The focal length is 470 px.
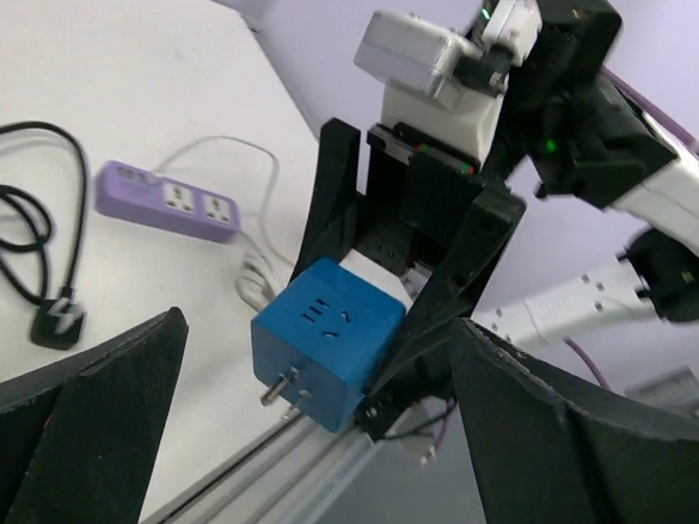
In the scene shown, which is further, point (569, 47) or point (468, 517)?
point (468, 517)

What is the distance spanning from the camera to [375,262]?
30.9 cm

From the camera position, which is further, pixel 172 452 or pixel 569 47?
pixel 172 452

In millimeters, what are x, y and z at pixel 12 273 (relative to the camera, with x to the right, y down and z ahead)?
(-270, 9, 362)

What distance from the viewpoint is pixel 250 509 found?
0.419 m

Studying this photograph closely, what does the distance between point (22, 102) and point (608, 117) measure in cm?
51.9

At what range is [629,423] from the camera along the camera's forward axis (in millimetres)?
69

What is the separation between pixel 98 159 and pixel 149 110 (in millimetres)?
129

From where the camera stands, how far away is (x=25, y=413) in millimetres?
72

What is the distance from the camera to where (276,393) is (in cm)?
24.0

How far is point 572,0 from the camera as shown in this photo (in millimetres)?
238

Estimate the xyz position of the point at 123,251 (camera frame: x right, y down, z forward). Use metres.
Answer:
(-0.225, -0.011, 0.458)

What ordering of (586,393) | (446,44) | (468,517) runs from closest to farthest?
(586,393)
(446,44)
(468,517)

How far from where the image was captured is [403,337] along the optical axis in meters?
0.242

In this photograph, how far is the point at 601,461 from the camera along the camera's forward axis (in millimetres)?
65

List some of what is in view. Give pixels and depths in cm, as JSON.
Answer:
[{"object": "purple power strip", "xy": [169, 201], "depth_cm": 49.4}, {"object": "plug", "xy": [331, 338], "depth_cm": 22.6}]

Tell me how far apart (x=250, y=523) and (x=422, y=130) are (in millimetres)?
372

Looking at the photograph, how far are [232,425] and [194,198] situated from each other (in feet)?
0.825
